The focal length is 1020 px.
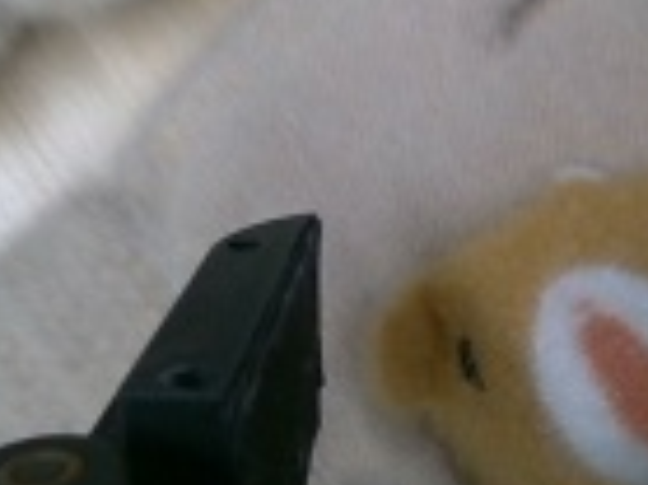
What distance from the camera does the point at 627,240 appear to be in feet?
0.35

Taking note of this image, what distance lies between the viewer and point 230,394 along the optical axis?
7.0 centimetres

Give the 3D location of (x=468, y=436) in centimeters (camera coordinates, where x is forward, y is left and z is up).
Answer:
(11.3, -1.6, -2.2)

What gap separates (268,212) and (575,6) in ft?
0.16

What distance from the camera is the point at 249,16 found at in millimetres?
140

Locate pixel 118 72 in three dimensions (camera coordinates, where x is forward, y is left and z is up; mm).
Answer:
(143, 28, 23)

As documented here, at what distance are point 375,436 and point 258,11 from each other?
0.06 metres

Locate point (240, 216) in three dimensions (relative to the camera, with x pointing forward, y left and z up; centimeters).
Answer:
(13.9, 1.1, 0.4)

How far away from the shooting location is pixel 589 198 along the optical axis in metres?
0.11

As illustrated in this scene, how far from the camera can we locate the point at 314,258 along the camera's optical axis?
0.10m

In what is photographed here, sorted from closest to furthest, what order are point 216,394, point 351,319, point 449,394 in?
point 216,394 < point 449,394 < point 351,319

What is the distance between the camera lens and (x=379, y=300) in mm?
136

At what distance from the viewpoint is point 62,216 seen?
0.14 m

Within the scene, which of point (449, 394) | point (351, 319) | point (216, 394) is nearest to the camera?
point (216, 394)

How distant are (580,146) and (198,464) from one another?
0.265 ft

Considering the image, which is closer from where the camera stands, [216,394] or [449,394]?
[216,394]

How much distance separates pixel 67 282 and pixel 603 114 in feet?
0.25

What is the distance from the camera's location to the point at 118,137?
142 millimetres

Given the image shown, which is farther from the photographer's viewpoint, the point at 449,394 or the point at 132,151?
the point at 132,151

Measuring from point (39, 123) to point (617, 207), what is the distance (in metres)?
0.08

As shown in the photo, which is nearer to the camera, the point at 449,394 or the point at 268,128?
the point at 449,394

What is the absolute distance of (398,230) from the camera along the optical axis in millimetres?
136
